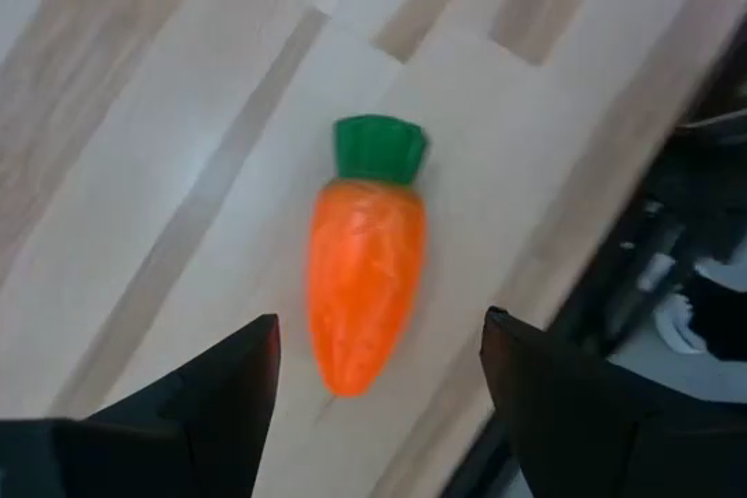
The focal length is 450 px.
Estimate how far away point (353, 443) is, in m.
0.171
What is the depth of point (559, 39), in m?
0.171
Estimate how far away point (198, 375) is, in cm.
7.3
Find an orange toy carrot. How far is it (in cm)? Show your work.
Location: (367, 234)
Edges: (352, 394), (380, 116)
Apparent size = √((380 - 352)² + (394 - 116)²) = 279 px
Physical size ≈ 9.0 cm
Distance = focal length · physical size / apparent size = 450 · 9.0 / 279 = 14.5 cm
